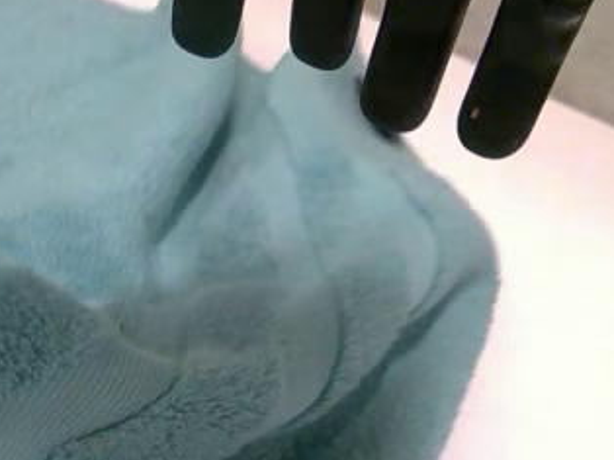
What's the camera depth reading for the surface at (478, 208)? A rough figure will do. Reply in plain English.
The distance between the camera and the surface at (478, 208) comes out to 52 cm.
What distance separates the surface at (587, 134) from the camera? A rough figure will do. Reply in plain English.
The distance between the lens and the surface at (587, 134) is 64 cm.
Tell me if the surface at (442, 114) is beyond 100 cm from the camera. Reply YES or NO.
NO
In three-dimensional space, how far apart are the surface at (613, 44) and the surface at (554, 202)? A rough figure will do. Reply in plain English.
Straight-line distance, the surface at (613, 44) to the surface at (554, 202): 17 cm.
